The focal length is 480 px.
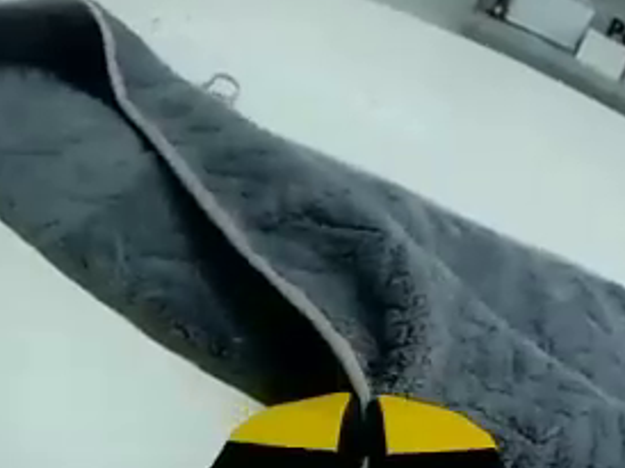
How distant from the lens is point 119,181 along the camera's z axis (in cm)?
20.4

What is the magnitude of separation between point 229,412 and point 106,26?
0.22 metres

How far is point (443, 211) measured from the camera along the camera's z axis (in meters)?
0.27

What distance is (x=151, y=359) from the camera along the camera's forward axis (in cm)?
15.4

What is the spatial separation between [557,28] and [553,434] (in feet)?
7.16

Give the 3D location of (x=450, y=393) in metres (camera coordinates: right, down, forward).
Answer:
(0.045, 0.055, 0.151)

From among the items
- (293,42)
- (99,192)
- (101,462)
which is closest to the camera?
(101,462)

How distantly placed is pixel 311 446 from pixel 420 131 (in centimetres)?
33.3

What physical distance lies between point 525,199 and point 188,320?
272 mm

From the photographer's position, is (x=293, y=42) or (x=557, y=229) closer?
(x=557, y=229)

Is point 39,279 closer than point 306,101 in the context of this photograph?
Yes

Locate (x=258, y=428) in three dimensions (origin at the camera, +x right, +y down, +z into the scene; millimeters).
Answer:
(-11, 41, 95)

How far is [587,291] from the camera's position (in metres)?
0.25

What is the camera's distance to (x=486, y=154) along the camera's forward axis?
1.274 ft

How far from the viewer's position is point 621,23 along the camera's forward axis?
1.96 metres

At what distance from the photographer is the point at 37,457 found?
0.369 feet

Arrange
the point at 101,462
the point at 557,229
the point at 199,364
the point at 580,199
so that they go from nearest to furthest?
the point at 101,462 < the point at 199,364 < the point at 557,229 < the point at 580,199

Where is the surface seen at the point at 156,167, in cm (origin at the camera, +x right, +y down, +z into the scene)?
(-7.3, -2.9, 21.5)

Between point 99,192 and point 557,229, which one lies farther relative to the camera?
point 557,229

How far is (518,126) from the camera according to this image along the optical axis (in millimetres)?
484

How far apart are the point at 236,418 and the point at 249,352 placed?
25 mm

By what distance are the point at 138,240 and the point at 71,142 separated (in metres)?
0.08

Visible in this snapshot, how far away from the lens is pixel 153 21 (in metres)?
0.42
